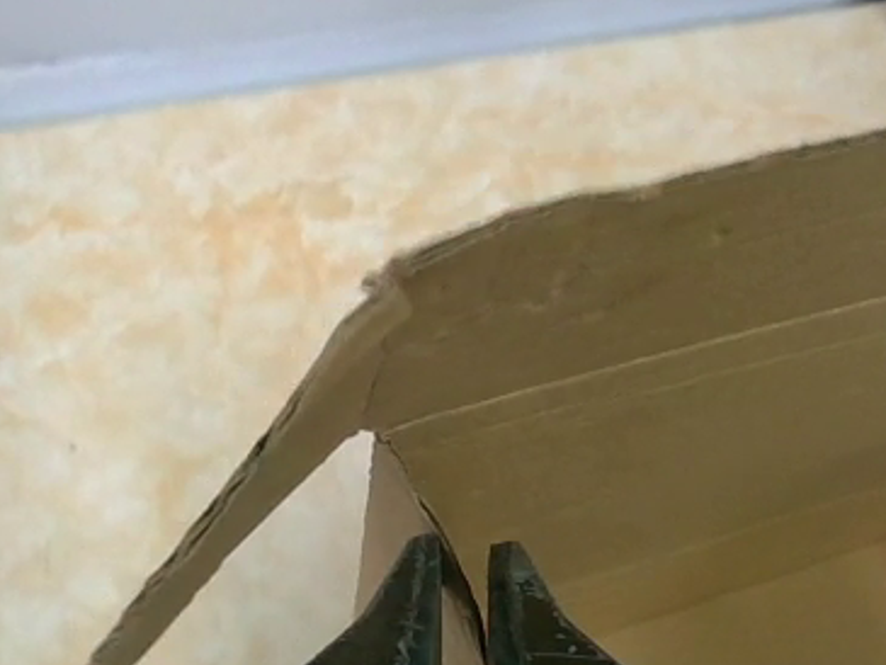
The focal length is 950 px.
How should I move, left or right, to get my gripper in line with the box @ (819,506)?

right

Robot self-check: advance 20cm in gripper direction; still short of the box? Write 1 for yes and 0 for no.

0

